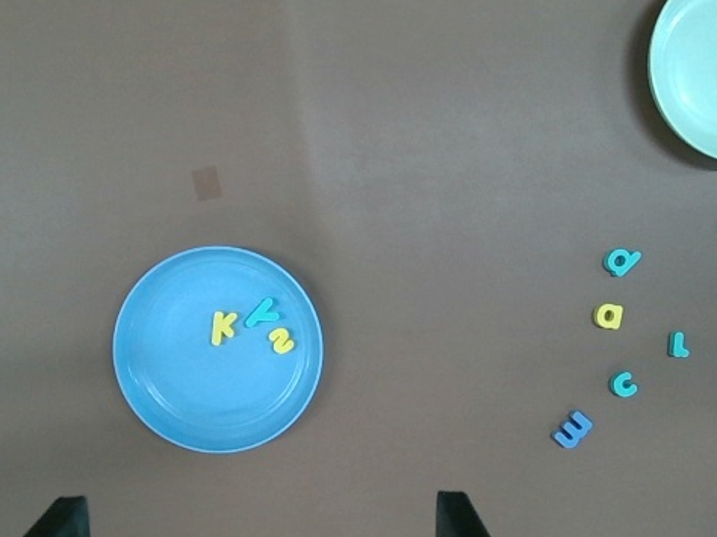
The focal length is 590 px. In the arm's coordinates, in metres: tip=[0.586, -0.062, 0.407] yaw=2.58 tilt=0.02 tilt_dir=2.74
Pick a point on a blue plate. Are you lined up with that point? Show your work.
Blue plate: pixel (229, 397)
Spot straight below the gripper: (283, 312)
Gap right in the image: about -0.055 m
Gap up in the image: about -0.082 m
Image right, in the arm's axes = (cos(yaw), sin(yaw)) = (cos(2.58), sin(2.58)) = (-0.846, 0.533)
Image up, in the arm's axes = (-sin(yaw), cos(yaw)) = (-0.533, -0.846)
Move = gap right * image right + gap up * image up = -0.055 * (-0.846, 0.533) + (-0.082) * (-0.533, -0.846) = (0.090, 0.040) m
Target = tip + move = (0.586, -0.062) + (0.090, 0.040) = (0.676, -0.022) m
Length of the move = sqrt(0.090^2 + 0.040^2) = 0.098 m
Lined up (within 0.02 m)? 0.098 >= 0.02, so no
